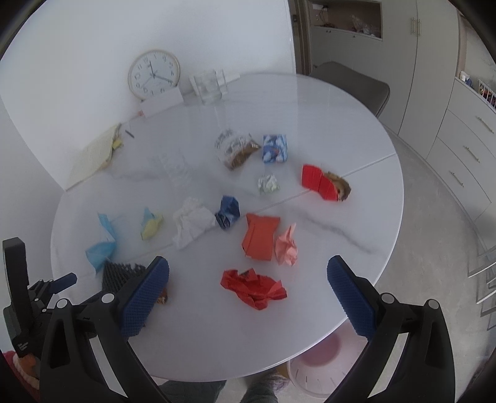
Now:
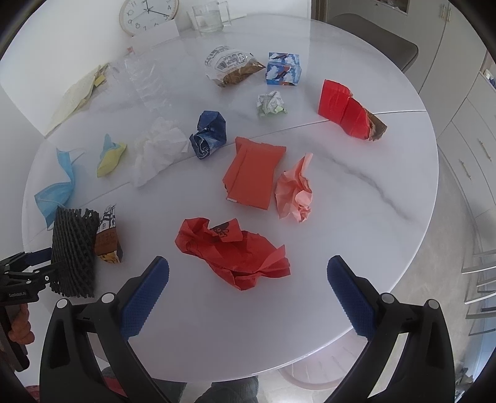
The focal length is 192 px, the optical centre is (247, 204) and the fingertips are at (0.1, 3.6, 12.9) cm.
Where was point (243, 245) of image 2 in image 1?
[258, 282]
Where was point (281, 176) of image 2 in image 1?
[278, 239]
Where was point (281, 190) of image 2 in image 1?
[278, 247]
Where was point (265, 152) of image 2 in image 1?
[267, 223]
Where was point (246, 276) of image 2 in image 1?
[261, 300]
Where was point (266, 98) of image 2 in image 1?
[264, 180]
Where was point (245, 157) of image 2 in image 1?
[254, 229]
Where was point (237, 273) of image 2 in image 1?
[256, 297]
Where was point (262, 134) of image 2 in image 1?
[263, 208]
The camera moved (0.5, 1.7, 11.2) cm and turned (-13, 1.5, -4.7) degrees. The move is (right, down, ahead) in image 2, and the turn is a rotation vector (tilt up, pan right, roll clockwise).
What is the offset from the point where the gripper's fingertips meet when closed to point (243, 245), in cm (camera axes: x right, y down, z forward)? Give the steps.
Match in image 1: (258, 282)
Lens distortion: too large to triangulate
Depth by eye: about 12.7 cm
Right of the camera = (x - centre x) * depth / focal length = (243 - 247) * 12.7 / 192 = -0.3 cm
Down from the camera = (y - centre y) * depth / focal length = (245 - 204) * 12.7 / 192 = 2.7 cm
From the fingertips = (right, down, depth) - fingertips = (-0.3, 2.7, 12.7) - (0.1, 3.6, 12.9) = (-0.4, -0.9, -0.2) cm
Would the fingertips close on that exact spot? yes
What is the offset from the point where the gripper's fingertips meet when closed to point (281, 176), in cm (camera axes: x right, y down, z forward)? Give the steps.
Match in image 1: (278, 239)
Lens distortion: too large to triangulate
Depth by eye: about 17.4 cm
Right of the camera = (x - centre x) * depth / focal length = (281 - 247) * 17.4 / 192 = 3.1 cm
Down from the camera = (y - centre y) * depth / focal length = (176 - 204) * 17.4 / 192 = -2.5 cm
From the fingertips = (right, down, depth) - fingertips = (3.1, -2.5, 17.4) - (0.1, 3.6, 12.9) = (3.0, -6.1, 4.5) cm
Would the fingertips close on that exact spot? no
